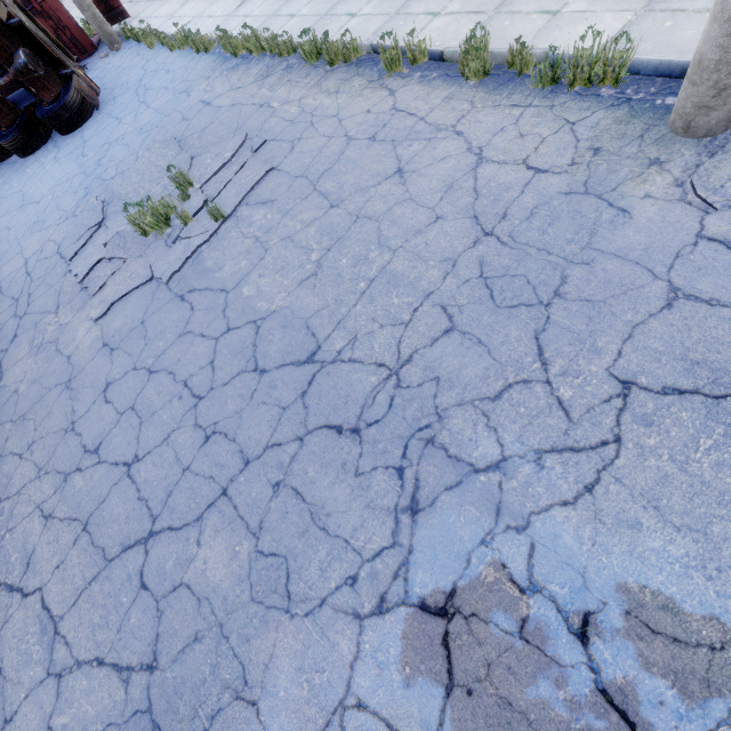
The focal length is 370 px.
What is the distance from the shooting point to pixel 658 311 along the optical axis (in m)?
2.72

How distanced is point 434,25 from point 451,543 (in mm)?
7303

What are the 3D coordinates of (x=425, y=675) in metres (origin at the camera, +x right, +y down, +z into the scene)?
(0.37, 1.90, 2.24)

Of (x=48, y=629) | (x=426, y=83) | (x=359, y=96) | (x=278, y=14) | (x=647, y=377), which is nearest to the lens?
(x=647, y=377)

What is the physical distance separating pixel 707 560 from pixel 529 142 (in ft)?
13.0

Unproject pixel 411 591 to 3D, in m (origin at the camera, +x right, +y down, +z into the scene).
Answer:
(0.31, 1.52, 2.46)

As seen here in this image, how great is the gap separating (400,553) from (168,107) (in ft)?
33.0

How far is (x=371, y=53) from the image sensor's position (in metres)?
6.00

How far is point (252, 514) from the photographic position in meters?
3.10

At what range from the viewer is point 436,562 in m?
2.49

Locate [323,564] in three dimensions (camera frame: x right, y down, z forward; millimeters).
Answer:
(-311, 1488, 2729)

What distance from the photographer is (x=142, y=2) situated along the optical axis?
14.2 meters

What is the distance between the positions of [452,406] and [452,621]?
4.74 ft

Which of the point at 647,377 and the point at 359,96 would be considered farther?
the point at 359,96

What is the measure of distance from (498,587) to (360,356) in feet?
6.78

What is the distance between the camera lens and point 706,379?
2.43 metres

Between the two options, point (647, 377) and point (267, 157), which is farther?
point (267, 157)

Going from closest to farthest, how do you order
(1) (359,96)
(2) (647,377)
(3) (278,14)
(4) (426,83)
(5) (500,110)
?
(2) (647,377) → (5) (500,110) → (4) (426,83) → (1) (359,96) → (3) (278,14)

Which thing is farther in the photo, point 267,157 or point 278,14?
point 278,14

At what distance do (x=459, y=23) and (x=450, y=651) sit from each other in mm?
7683

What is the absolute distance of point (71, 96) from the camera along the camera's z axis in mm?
9289

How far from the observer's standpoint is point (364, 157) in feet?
15.8

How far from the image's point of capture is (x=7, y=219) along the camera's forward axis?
27.7 feet
